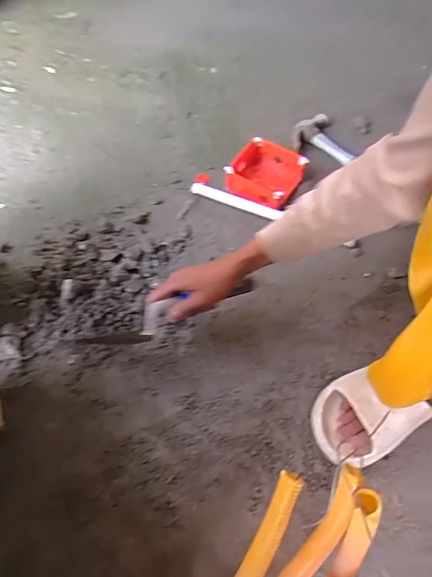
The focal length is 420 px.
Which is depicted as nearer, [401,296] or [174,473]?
[174,473]

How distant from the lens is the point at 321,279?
757 millimetres

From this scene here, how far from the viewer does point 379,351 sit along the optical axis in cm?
69.0

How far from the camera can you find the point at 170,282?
24.05 inches

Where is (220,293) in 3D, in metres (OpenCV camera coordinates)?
(0.006, 0.007, 0.602)

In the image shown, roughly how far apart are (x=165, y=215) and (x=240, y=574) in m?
0.616

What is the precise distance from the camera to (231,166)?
2.728 feet

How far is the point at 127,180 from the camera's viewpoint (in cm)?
86.9

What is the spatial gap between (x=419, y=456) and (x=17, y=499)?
1.821ft

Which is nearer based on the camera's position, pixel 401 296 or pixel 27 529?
pixel 27 529

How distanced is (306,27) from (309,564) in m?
1.194

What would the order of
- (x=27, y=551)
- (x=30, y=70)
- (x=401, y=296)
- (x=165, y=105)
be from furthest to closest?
(x=30, y=70) → (x=165, y=105) → (x=401, y=296) → (x=27, y=551)

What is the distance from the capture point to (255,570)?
35.5cm

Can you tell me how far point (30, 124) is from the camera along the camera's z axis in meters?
0.979

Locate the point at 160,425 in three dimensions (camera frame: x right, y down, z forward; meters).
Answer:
(-0.082, 0.202, 0.624)

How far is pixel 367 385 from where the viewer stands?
1.937ft

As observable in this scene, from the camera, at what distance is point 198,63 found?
1043 millimetres

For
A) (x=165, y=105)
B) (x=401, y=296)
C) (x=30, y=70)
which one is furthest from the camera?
(x=30, y=70)

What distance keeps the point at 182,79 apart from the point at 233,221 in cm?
43.5

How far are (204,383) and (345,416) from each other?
21.2 centimetres

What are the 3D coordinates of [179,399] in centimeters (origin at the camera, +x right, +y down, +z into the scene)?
(-5.6, 16.9, 64.7)

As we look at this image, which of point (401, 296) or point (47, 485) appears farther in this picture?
point (401, 296)

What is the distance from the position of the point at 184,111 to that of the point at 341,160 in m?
0.365
